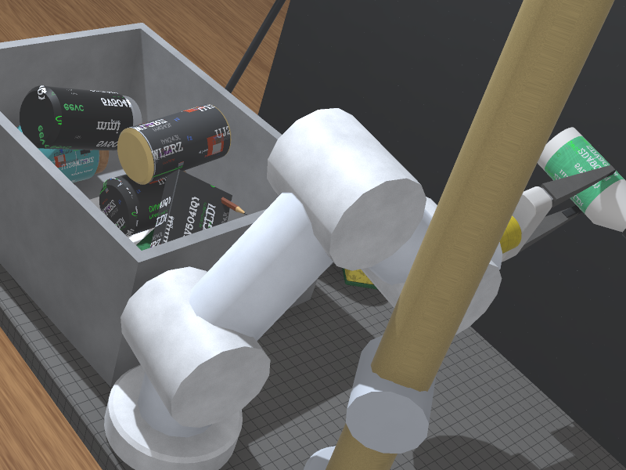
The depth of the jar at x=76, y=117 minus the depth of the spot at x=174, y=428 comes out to 182 millimeters.
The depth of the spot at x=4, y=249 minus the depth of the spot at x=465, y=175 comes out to 371 millimeters.
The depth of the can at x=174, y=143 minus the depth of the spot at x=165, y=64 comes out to -174 millimeters.
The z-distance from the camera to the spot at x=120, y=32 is 1282 millimeters.
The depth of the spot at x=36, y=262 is 1067 millimeters.
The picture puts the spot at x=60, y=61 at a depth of 1241 millimeters.
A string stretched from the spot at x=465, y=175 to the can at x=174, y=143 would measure 464 millimeters.
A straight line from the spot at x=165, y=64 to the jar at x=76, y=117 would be 198 millimeters long.
